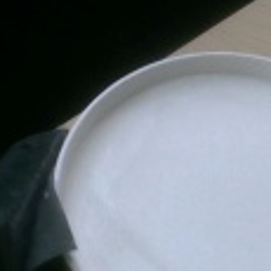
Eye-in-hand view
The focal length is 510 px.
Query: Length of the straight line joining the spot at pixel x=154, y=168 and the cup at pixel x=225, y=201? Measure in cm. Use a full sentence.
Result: In the real scene, the spot at pixel x=154, y=168 and the cup at pixel x=225, y=201 are separated by 1.3 cm, point to point.
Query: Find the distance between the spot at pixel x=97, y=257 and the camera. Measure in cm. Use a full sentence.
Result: The distance between the lens and the spot at pixel x=97, y=257 is 7.6 cm.
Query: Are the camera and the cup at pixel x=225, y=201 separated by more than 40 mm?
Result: Yes.
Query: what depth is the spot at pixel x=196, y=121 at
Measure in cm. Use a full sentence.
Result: The spot at pixel x=196, y=121 sits 9.1 cm from the camera.
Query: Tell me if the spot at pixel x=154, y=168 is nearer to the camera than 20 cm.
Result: Yes.
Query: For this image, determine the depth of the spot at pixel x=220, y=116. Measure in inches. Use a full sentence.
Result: Relative to the camera, the spot at pixel x=220, y=116 sits at a depth of 3.6 in.
